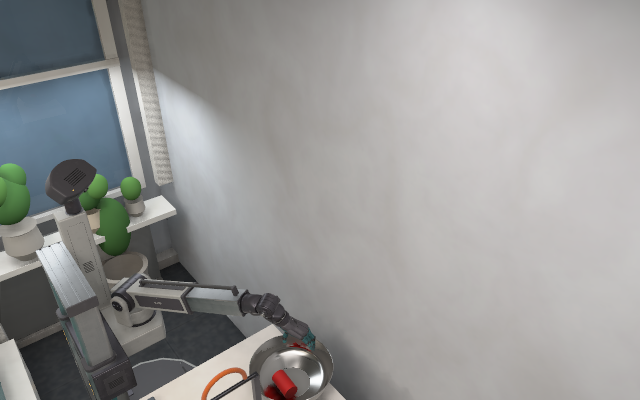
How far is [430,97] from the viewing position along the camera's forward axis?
4.514 feet

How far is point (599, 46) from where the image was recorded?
39.09 inches

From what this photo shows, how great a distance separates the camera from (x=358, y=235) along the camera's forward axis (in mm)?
1876

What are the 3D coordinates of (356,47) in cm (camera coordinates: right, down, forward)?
(11.1, -46.5, 153.7)

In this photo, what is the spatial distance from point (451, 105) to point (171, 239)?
3.02 m

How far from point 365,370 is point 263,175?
97.6 centimetres

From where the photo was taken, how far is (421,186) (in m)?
1.52

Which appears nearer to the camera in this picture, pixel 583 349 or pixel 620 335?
pixel 620 335

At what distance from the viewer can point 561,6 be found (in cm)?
102.4

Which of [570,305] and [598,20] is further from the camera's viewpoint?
[570,305]

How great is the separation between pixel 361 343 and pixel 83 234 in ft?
4.09

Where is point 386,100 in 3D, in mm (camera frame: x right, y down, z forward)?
(200, -299, 1514)

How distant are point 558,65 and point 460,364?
1.02m

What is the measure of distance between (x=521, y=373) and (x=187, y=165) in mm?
2229

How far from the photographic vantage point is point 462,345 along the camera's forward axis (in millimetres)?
1626

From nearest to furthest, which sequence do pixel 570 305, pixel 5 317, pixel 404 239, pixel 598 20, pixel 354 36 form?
1. pixel 598 20
2. pixel 570 305
3. pixel 354 36
4. pixel 404 239
5. pixel 5 317

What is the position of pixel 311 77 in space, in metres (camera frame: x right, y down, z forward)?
(-0.030, -0.430, 1.769)

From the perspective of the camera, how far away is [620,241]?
1.09m

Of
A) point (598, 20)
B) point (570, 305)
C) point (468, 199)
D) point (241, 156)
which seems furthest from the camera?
point (241, 156)

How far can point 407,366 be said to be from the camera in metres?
1.92

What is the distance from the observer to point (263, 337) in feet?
7.52

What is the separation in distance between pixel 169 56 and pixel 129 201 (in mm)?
965

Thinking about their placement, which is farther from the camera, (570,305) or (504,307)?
(504,307)
